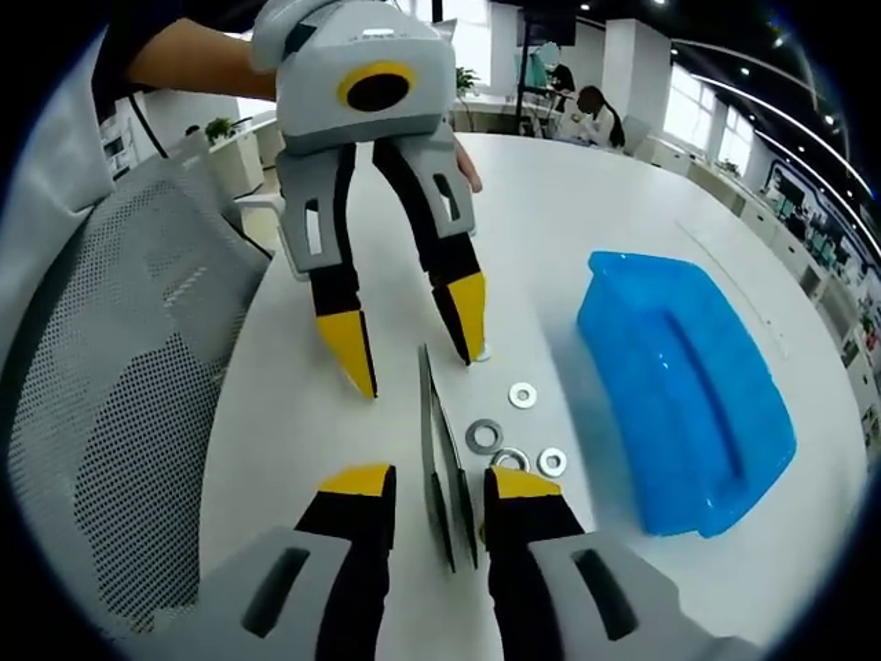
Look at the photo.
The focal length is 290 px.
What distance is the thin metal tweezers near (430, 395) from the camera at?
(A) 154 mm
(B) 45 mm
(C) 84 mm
A
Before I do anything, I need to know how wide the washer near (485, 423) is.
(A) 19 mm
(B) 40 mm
A
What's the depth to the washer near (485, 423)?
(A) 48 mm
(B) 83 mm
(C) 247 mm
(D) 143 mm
D
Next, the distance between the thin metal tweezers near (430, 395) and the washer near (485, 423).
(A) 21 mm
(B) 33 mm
B
